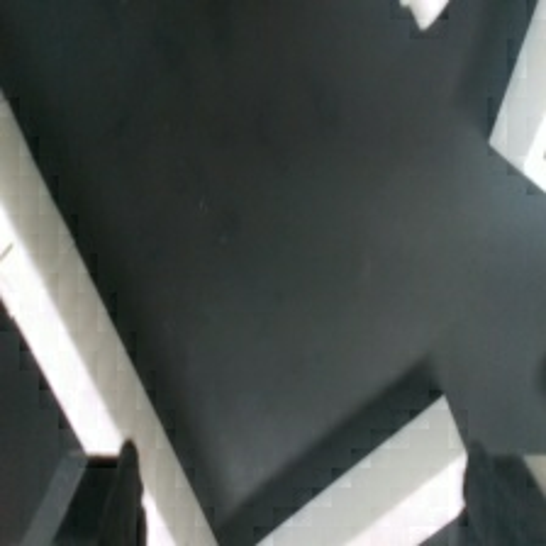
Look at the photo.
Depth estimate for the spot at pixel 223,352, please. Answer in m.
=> I'd say 0.217m.
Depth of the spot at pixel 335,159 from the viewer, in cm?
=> Somewhere near 19.5cm.
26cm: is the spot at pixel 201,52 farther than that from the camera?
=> no
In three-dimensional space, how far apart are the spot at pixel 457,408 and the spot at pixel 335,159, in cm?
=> Close to 11.2cm.
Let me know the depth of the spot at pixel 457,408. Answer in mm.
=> The spot at pixel 457,408 sits about 225mm away.
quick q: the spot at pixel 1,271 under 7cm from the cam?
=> no
